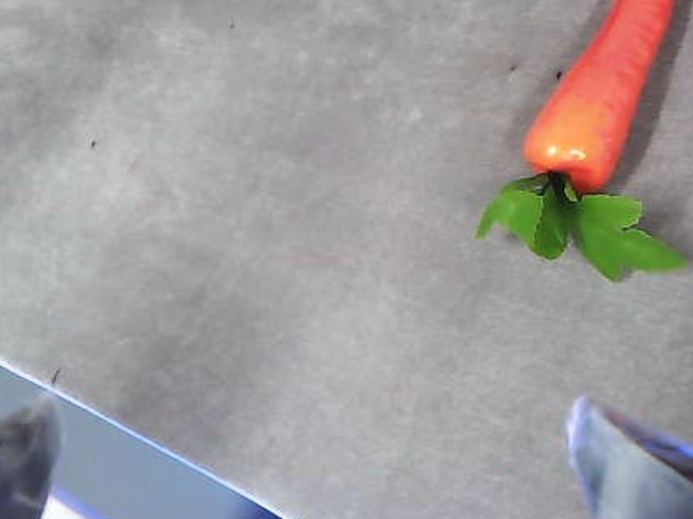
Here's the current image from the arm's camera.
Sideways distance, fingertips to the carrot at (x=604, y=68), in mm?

Should be 127 mm right.

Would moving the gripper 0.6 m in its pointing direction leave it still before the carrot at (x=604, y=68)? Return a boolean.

false

